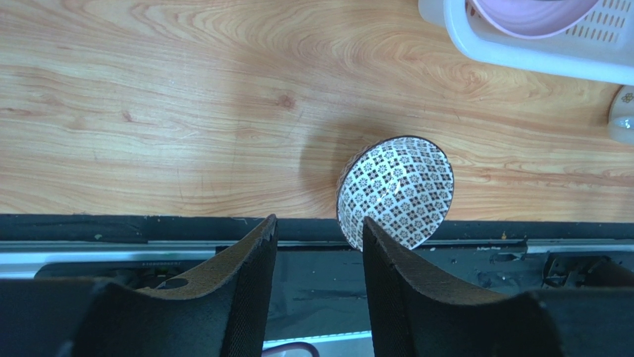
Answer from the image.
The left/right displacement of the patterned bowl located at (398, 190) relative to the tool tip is 7.0cm right.
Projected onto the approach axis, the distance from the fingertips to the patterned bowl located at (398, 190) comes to 10.2cm.
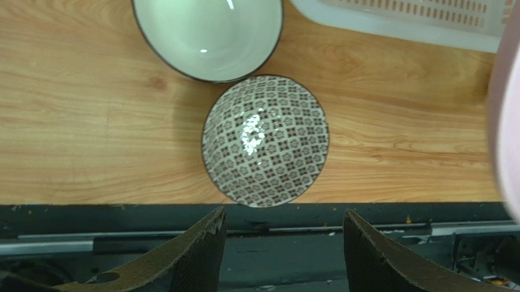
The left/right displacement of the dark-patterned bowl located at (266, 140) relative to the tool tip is 1.8cm left.
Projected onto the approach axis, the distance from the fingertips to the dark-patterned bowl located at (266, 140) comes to 13.0cm.
